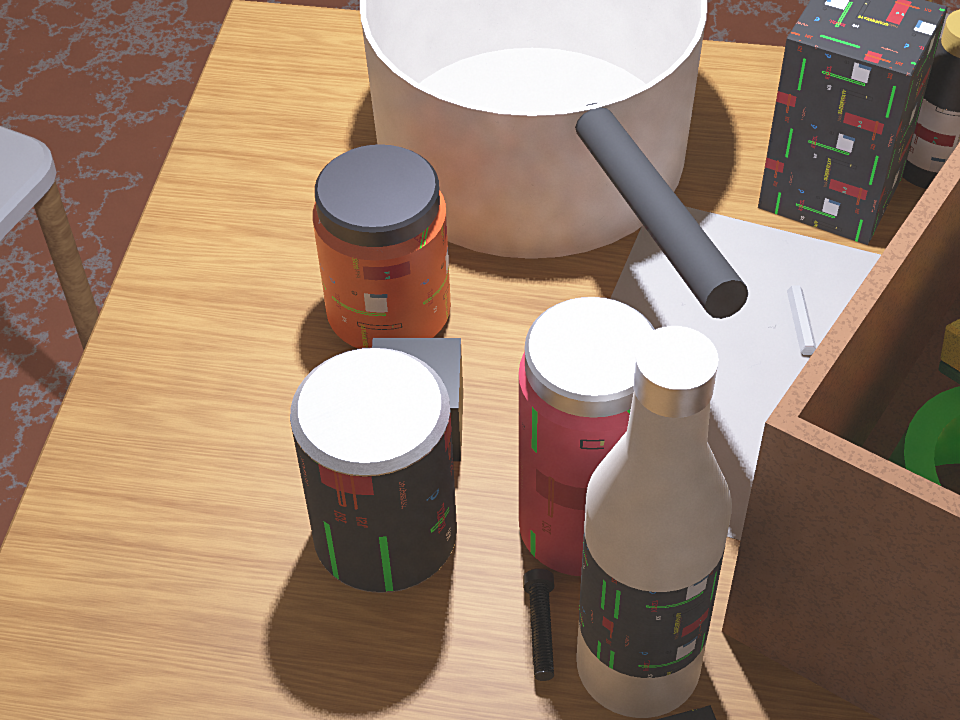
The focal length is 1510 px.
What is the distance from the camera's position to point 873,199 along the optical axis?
87.6cm

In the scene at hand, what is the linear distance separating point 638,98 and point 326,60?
0.921 ft

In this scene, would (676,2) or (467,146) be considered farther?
(676,2)

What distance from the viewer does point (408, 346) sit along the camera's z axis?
800 millimetres

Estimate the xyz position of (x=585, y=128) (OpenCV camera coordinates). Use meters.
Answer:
(0.056, -0.124, 0.810)

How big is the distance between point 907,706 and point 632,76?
0.473m

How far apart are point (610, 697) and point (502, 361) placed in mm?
220

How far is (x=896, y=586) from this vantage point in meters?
0.632

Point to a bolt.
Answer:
(540, 620)

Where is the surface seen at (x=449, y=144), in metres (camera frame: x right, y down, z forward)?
(-0.017, -0.120, 0.846)

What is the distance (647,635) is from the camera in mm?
652

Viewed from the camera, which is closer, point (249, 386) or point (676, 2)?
point (249, 386)

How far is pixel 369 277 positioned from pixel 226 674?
218 mm

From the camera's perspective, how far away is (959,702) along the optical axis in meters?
0.663

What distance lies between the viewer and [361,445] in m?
0.681

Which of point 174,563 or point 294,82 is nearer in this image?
point 174,563

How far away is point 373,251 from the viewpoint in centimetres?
79.1

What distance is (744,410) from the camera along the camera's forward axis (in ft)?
2.713
